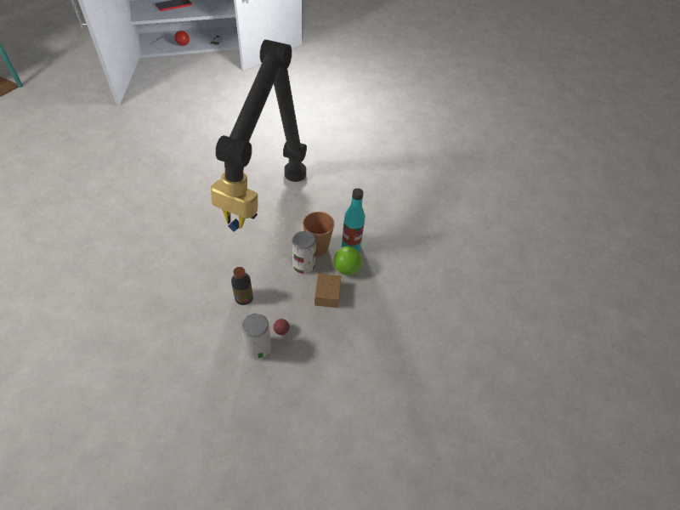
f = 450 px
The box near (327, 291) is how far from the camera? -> 1.24 metres
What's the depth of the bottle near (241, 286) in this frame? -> 1.17 metres
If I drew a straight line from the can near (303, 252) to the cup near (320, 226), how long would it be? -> 0.15 metres
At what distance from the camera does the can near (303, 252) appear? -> 1.24 metres
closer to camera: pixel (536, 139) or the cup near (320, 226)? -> the cup near (320, 226)
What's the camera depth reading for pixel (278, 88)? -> 1.21 metres
